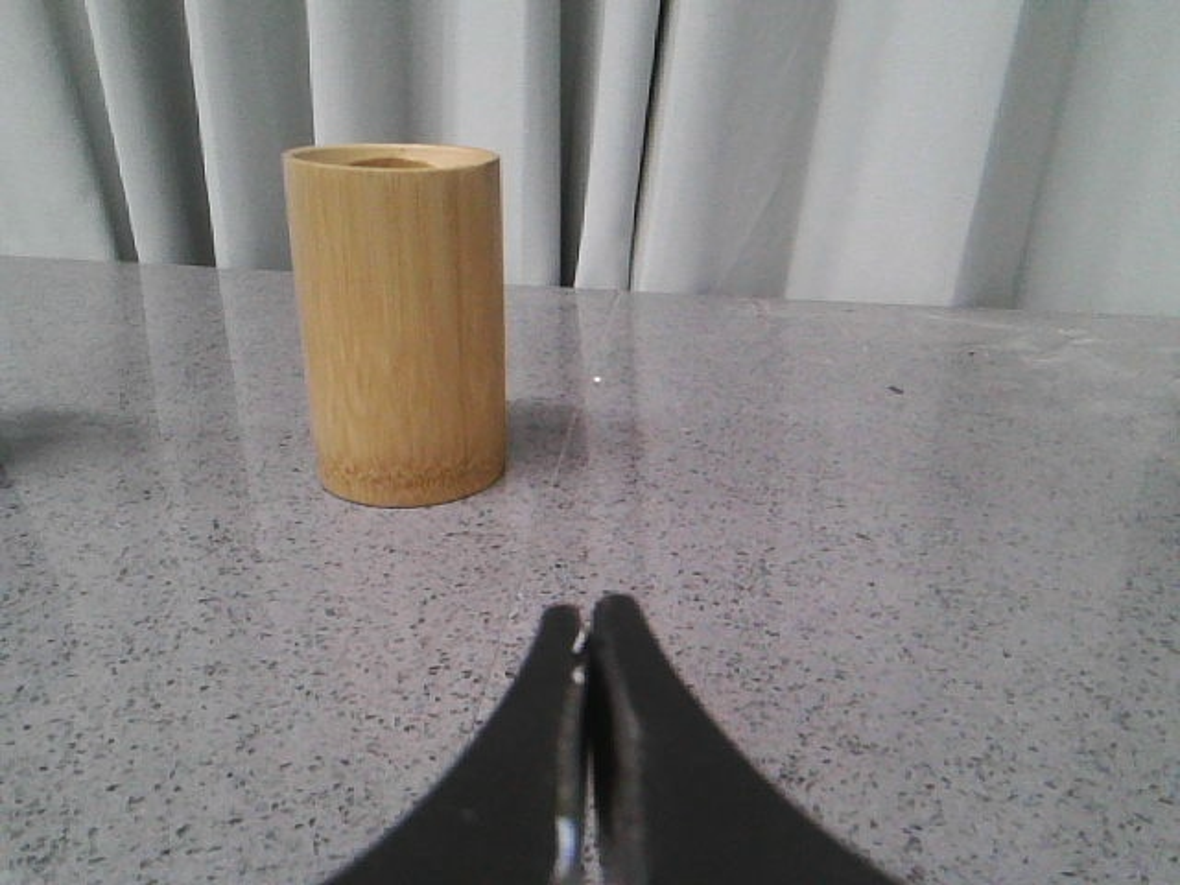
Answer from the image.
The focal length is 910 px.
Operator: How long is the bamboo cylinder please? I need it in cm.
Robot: 14.9
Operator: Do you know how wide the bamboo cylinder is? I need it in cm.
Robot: 7.6
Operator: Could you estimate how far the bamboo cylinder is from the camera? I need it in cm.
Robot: 32.1
